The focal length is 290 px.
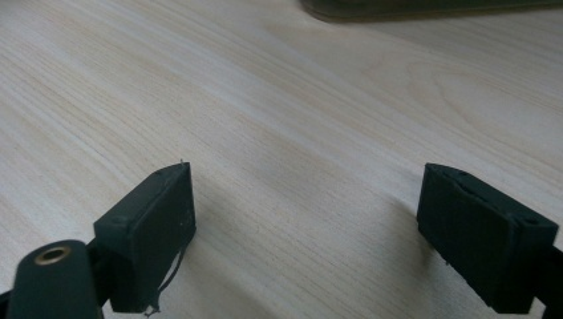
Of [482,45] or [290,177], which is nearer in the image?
[290,177]

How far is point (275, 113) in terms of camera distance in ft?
0.413

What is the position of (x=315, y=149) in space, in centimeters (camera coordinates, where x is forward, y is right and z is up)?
(11.7, 1.4, 0.4)

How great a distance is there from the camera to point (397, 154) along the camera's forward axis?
0.116 meters

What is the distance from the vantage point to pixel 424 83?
135mm

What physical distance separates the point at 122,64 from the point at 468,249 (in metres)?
0.158

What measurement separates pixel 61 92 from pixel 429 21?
189mm

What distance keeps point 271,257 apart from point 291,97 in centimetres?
7.0

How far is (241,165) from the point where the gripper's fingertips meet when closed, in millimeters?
25

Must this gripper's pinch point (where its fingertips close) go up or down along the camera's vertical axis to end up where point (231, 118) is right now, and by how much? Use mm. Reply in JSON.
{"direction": "up", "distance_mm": 24}

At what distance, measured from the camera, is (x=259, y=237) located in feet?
0.328

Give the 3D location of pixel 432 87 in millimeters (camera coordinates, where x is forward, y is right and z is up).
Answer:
(134, 70, 34)

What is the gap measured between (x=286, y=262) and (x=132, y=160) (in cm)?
7.2

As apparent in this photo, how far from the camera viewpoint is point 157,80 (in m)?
0.136

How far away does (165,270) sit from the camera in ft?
0.233

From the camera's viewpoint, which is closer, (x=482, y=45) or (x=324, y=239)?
(x=324, y=239)

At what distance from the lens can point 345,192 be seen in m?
0.108

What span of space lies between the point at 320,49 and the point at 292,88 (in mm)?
30

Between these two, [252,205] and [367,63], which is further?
[367,63]

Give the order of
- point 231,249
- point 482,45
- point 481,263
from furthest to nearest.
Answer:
point 482,45
point 231,249
point 481,263

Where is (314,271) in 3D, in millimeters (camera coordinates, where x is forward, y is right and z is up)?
(95, 11, -37)

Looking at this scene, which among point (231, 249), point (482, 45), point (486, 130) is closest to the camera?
point (231, 249)

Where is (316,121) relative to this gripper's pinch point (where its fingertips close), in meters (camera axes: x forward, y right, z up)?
(0.012, 0.006, 0.023)

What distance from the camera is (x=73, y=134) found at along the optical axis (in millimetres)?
121

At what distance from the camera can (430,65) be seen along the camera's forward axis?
0.460ft

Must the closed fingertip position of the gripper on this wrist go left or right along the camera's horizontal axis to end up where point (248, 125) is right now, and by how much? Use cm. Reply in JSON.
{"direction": "left", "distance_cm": 2.2}

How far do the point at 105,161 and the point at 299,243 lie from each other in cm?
8.3
